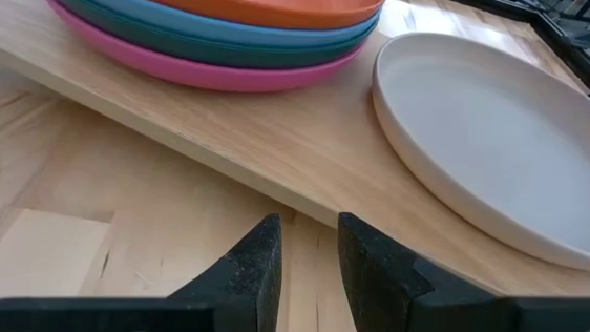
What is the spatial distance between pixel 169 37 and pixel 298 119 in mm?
71

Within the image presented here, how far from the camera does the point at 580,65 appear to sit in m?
0.47

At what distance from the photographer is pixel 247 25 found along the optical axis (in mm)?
137

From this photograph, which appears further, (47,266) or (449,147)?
(449,147)

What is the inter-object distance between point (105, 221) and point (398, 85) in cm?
18.1

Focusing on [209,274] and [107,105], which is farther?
[107,105]

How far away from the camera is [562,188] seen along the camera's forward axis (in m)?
0.20

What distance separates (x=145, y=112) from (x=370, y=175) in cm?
10.7

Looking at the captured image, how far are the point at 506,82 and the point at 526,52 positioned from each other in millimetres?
301

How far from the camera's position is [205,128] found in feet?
0.51

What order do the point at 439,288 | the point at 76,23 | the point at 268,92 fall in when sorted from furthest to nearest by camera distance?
the point at 268,92 → the point at 76,23 → the point at 439,288

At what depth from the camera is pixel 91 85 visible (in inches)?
6.03

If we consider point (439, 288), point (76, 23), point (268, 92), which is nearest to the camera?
point (439, 288)

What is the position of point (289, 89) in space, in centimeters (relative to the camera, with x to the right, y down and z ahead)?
(-0.3, -4.1, 18.5)

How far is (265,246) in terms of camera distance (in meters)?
0.08

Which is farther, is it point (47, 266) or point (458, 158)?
point (458, 158)

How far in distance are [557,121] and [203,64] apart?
239 mm

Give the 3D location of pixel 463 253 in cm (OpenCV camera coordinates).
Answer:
(7.1, 3.7, 14.5)

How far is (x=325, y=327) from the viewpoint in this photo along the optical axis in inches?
6.38

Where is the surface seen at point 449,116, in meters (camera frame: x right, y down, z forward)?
(0.095, -0.031, 0.213)

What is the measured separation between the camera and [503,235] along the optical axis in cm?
14.7

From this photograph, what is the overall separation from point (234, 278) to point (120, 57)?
12.7 centimetres

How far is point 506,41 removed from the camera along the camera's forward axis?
484 mm
